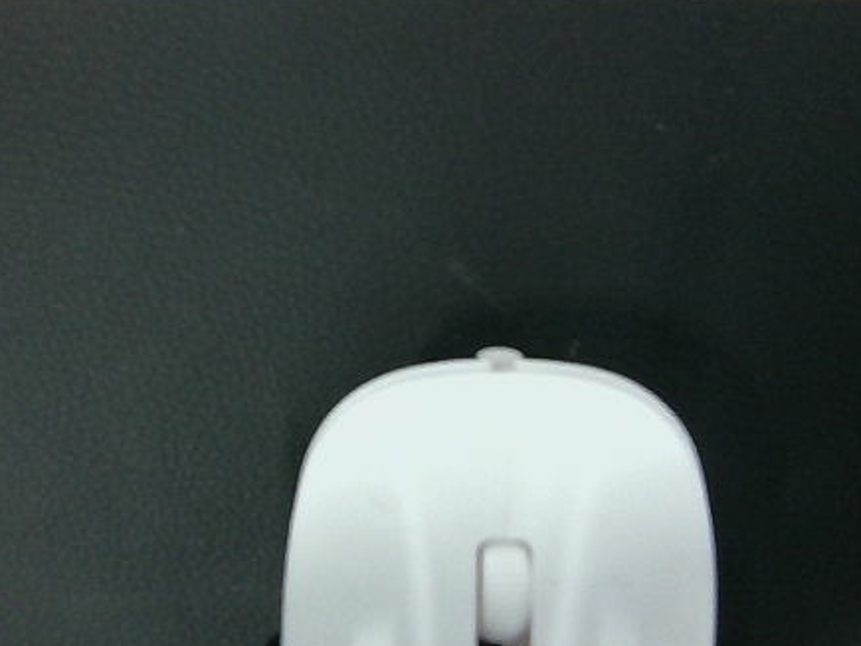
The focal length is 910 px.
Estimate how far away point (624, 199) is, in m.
0.13
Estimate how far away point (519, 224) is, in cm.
13.1
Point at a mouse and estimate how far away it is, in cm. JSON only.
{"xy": [499, 575], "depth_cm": 11.8}
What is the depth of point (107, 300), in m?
0.14
